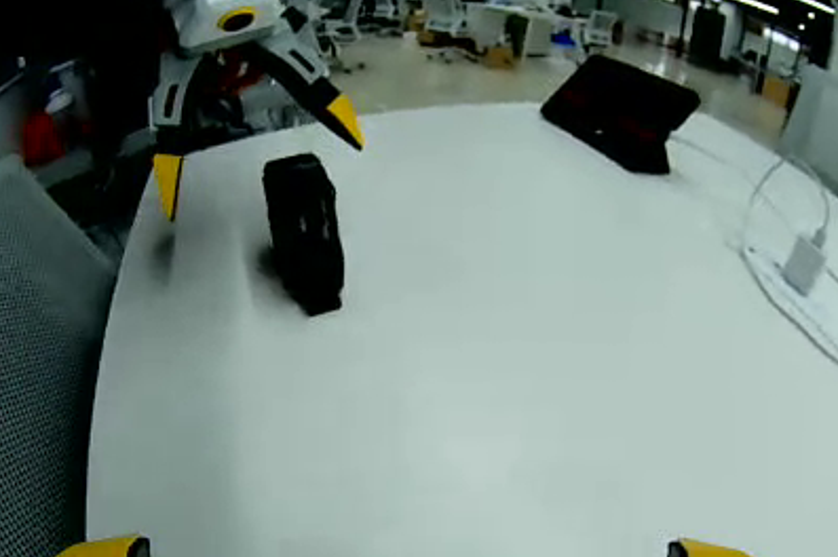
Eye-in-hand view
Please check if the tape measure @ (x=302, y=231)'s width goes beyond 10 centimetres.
No.
